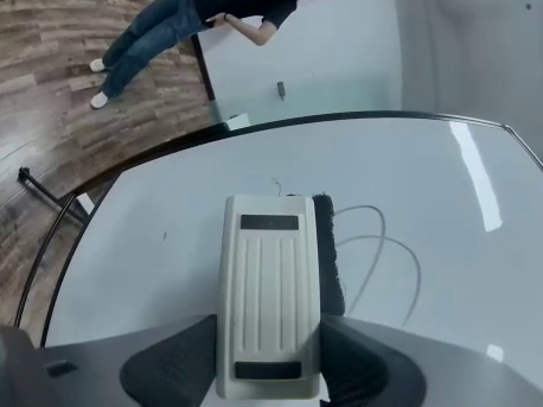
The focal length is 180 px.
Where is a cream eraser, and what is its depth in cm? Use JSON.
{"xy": [267, 284], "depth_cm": 9.0}
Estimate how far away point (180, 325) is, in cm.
7.1
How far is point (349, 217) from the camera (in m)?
0.16
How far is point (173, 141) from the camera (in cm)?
33.7
